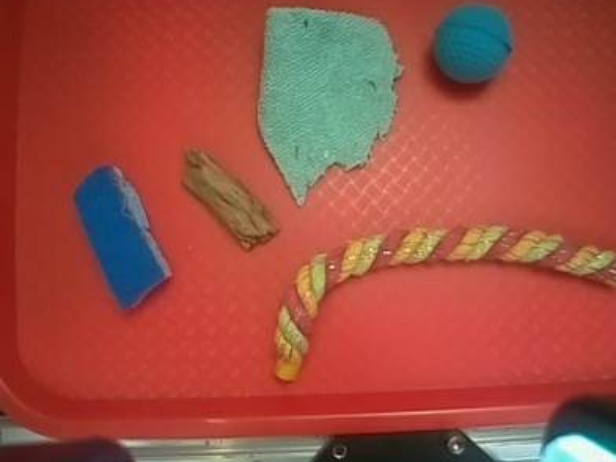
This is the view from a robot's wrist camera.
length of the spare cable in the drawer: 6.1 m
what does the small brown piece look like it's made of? it looks like a rough bit of wood or bark.
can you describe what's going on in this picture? a red tray is seen from above with a handful of loose items spread across it. there's a torn teal cloth, a blue ball, a blue spongy block, a brown woody piece and a twisted multicolored rope. some dark, blurry shapes show along the bottom edge.
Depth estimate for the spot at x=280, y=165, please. Roughly 280 millimetres.
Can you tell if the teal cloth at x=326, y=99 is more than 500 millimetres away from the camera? No.
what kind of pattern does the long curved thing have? it has twisted diagonal stripes in pinkish red, yellow-orange and pale green.
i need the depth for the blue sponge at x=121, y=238 Roughly 266 millimetres.
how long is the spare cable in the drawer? the spare cable in the drawer is 6.1 m long.
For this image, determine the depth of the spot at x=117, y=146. Roughly 293 millimetres.
